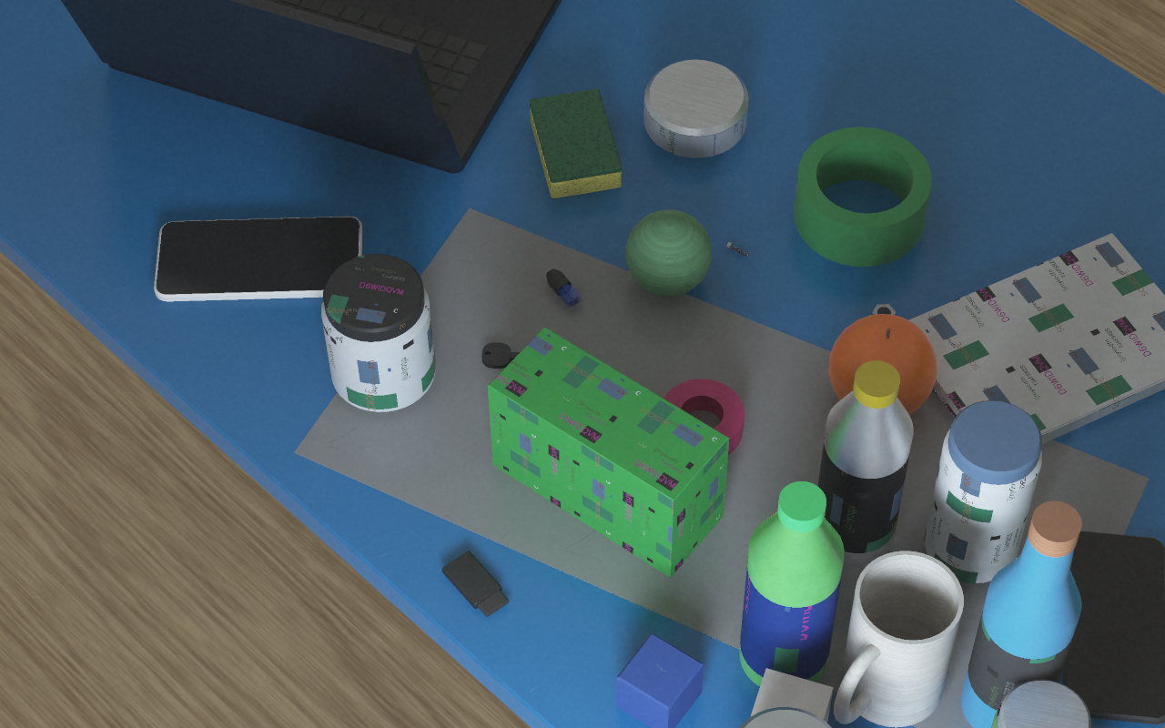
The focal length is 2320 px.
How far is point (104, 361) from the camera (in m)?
2.953
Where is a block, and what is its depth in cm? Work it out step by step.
Position in the image: (659, 683)
Edge pixels: (626, 664), (691, 704)
Size in the image = sqrt((691 - 626)^2 + (704 - 664)^2) = 76 px
Physical size: about 5.3 cm
Distance from the camera = focal length * physical size / size in the image = 2320 * 5.3 / 76 = 161.8 cm
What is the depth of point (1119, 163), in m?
1.888
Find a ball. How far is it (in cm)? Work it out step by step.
Position in the image: (668, 252)
Edge pixels: (626, 252), (711, 252)
Size in the image = 711 - 626 = 85 px
Physical size: about 6.5 cm
Distance from the camera = focal length * physical size / size in the image = 2320 * 6.5 / 85 = 177.4 cm
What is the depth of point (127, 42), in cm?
188.8
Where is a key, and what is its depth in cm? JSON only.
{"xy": [497, 355], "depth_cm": 177.2}
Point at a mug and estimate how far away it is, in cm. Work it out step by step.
Position in the image: (889, 663)
Edge pixels: (848, 632), (952, 651)
Size in the image = sqrt((952 - 848)^2 + (651 - 632)^2) = 106 px
Physical size: about 6.9 cm
Distance from the camera = focal length * physical size / size in the image = 2320 * 6.9 / 106 = 151.0 cm
